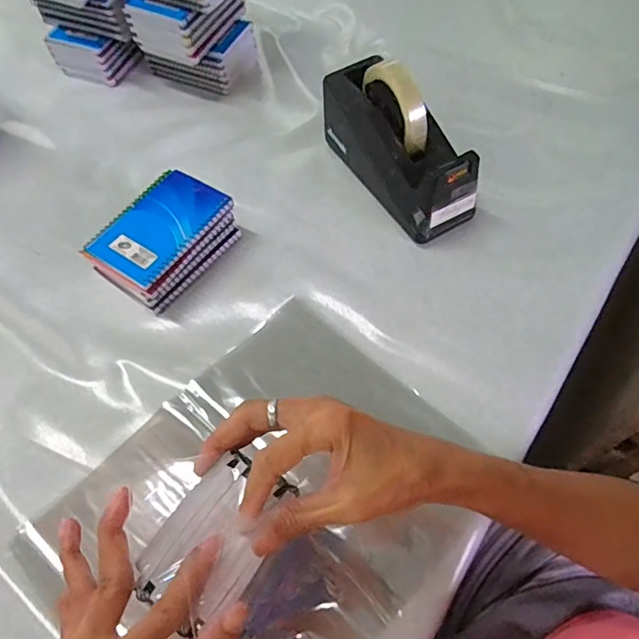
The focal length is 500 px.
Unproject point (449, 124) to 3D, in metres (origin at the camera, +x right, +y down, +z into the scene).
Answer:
(0.164, -0.246, 0.632)

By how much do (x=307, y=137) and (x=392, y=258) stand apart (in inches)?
8.44

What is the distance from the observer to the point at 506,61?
26.15 inches

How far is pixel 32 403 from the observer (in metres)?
0.466

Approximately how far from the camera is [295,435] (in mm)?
274

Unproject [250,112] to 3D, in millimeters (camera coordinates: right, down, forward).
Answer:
(-92, -278, 673)

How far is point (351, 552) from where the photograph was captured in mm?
401

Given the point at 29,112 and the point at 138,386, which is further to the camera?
the point at 29,112

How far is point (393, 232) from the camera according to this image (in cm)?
55.7

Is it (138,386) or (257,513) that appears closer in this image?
(257,513)

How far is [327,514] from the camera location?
267 mm

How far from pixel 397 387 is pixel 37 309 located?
38.1cm

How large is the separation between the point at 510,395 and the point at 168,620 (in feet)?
1.102

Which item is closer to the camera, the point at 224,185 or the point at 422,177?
the point at 422,177

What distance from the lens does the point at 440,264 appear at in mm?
539

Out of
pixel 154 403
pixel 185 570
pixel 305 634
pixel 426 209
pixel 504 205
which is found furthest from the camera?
pixel 504 205

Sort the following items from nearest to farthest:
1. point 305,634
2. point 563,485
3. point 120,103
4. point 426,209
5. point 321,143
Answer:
point 563,485
point 305,634
point 426,209
point 321,143
point 120,103

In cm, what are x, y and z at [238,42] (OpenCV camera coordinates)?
(-11.2, -38.4, 69.3)

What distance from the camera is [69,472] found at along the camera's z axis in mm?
432

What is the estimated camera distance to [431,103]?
65.7 cm

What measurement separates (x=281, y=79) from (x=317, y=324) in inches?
16.34

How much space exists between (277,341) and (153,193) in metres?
0.209

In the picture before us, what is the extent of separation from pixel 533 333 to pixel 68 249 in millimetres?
510
